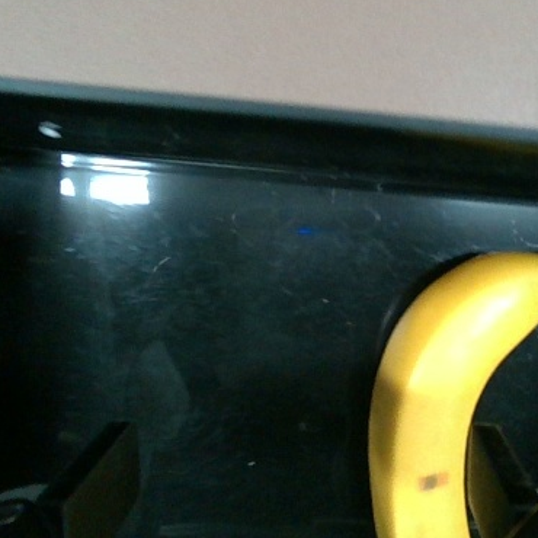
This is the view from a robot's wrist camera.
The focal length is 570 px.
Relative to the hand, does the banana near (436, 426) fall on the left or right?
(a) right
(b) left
a
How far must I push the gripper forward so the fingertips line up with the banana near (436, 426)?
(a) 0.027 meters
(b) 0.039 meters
b
